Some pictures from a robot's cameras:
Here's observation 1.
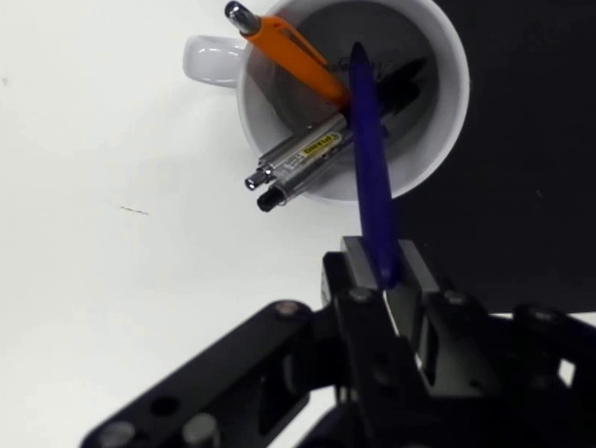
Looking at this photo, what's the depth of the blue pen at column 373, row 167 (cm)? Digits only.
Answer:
18.1
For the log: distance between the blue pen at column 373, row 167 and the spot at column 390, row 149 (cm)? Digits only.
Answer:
8.8
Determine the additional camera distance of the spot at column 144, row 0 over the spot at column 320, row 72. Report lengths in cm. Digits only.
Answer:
7.4
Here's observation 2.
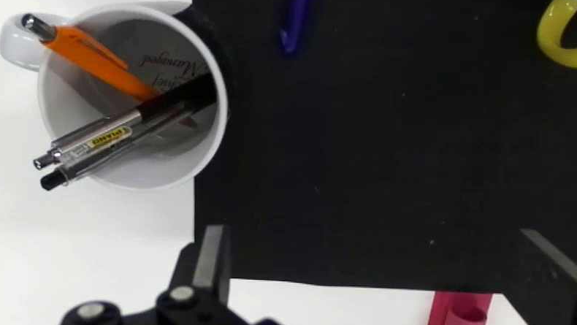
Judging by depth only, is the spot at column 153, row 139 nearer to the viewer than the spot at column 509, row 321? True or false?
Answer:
True
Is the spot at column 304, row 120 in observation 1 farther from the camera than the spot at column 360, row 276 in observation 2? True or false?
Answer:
False
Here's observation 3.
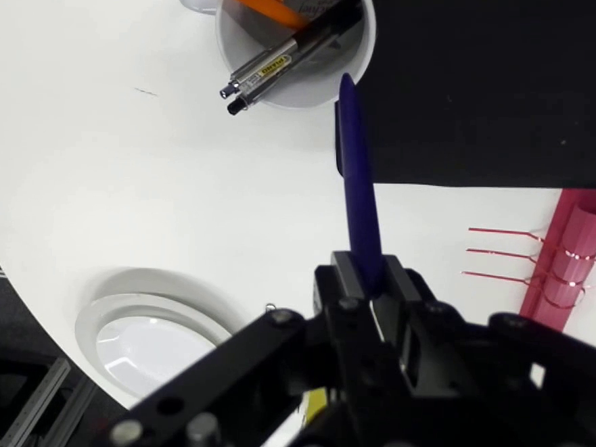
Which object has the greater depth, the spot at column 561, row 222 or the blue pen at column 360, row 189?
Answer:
spot at column 561, row 222
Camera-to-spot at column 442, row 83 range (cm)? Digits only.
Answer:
35.2
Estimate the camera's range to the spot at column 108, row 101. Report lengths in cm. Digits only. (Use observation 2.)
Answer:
28.8
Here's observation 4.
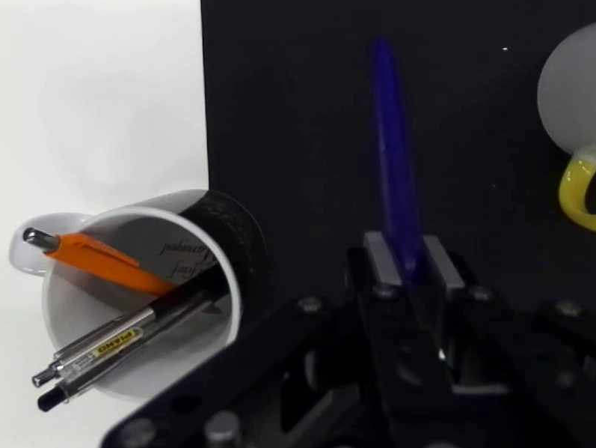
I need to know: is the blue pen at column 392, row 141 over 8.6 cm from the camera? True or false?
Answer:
True
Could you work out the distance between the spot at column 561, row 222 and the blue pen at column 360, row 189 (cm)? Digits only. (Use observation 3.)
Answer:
29.4
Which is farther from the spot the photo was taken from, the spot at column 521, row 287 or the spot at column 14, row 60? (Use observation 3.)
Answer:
spot at column 521, row 287
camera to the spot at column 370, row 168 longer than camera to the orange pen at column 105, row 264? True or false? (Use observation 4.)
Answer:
True
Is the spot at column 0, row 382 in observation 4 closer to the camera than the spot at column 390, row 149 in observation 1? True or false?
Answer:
False
